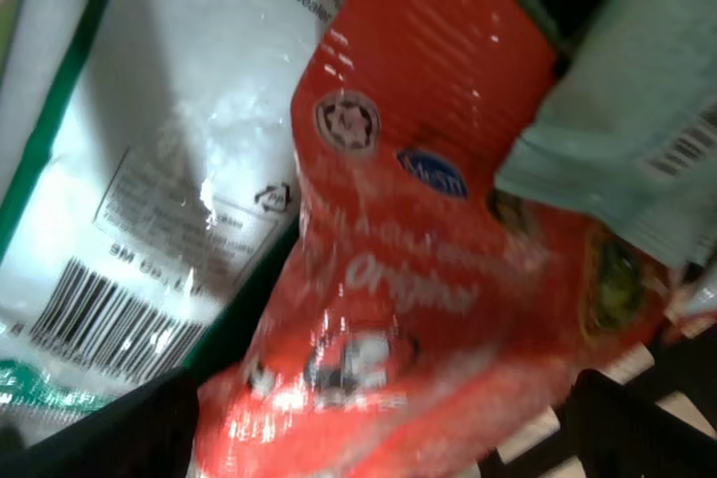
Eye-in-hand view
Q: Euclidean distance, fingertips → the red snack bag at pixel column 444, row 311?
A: around 31 millimeters
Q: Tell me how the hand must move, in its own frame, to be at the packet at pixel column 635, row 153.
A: right by 45 millimeters / up by 53 millimeters / forward by 2 millimeters
